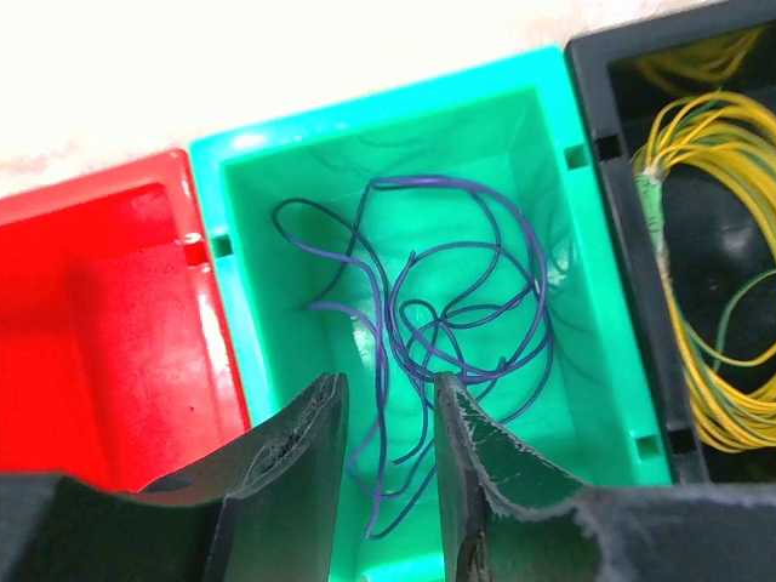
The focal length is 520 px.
After a horizontal flip of this frame, like a selfie preview, where would the green bin seen at 568,220 appear: right or left? -> left
Does the right half of the photo contain more or less of the green bin seen at 568,220 than the left half? -> more
